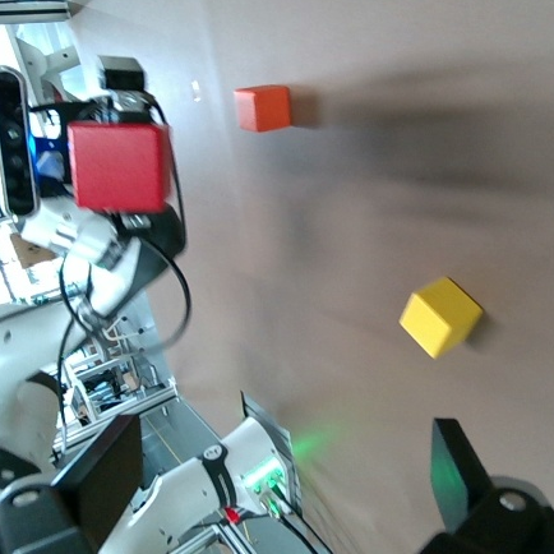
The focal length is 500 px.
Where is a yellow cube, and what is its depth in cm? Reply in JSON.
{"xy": [442, 314], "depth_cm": 45.0}
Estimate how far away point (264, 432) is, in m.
1.029
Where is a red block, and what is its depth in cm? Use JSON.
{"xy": [263, 106], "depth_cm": 58.7}
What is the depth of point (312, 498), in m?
0.928
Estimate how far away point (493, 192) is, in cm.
41.4
